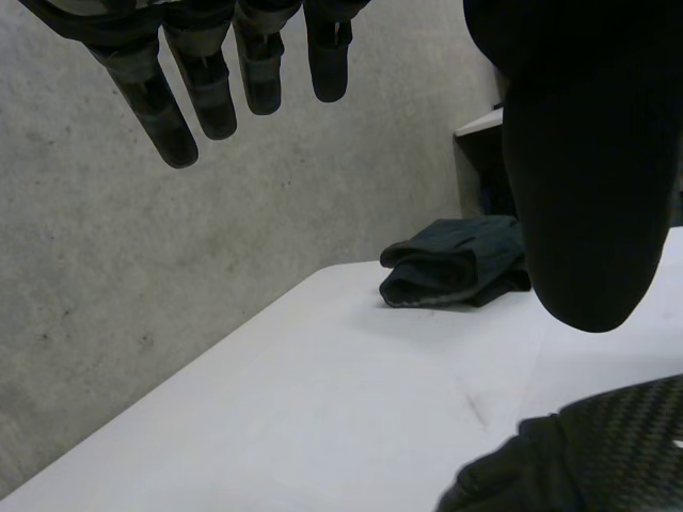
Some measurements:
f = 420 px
Input: Length of the straight line joining the spot at (271, 420) and the spot at (197, 434) in millimeters? A rough figure will do. Just the number.
Output: 96
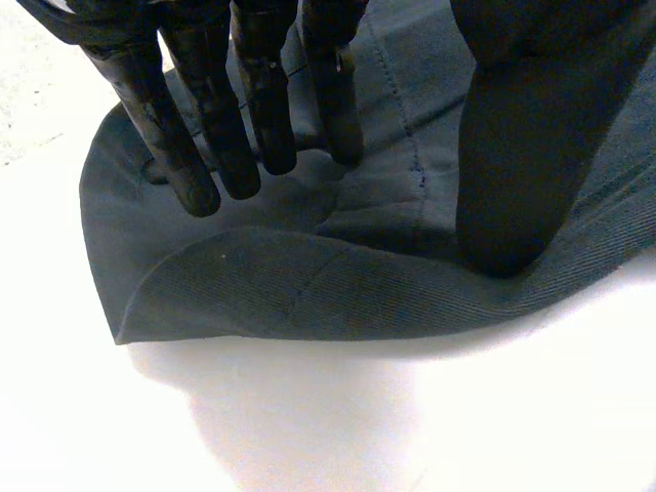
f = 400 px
Input: Length of the straight line joining the spot at (60, 81) and the spot at (31, 43) in millimeters? A rough figure will do. Just the number.
Output: 42
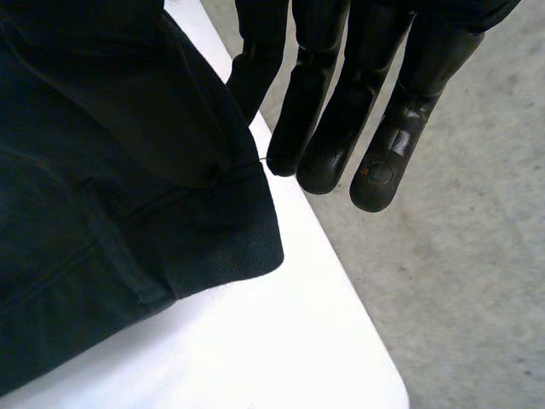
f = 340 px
Input: Length of the straight line joining the spot at (300, 272) and the spot at (438, 319) in millimeters? A rough figure will do. Just the number.
Output: 289
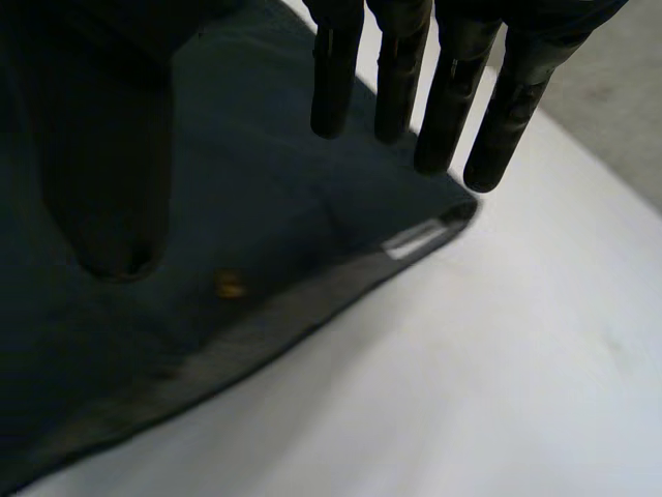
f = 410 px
Input: Length of the straight line joining the spot at (583, 329) and the spot at (269, 476) in millimeters? A rough figure will do. Just the number.
Output: 309
